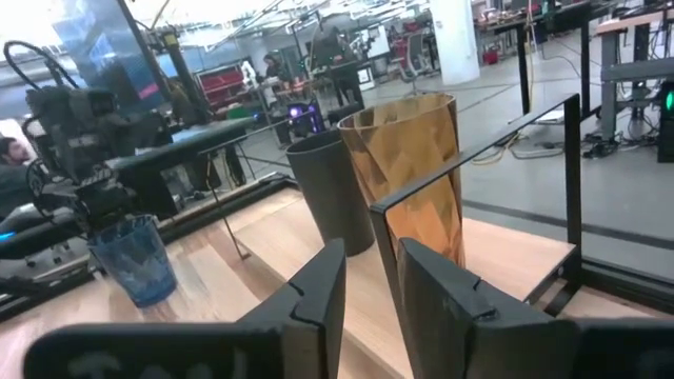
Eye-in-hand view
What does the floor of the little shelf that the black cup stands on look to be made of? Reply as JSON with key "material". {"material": "wood"}
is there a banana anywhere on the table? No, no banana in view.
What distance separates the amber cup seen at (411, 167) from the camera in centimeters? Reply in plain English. Seen from the camera, the amber cup seen at (411, 167) lies at a depth of 23.5 centimetres.
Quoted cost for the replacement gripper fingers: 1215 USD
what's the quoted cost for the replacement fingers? The replacement gripper fingers are quoted at 1215 USD.
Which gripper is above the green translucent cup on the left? The translucent cup on the left is blue, not green, and a black robot gripper is above it.
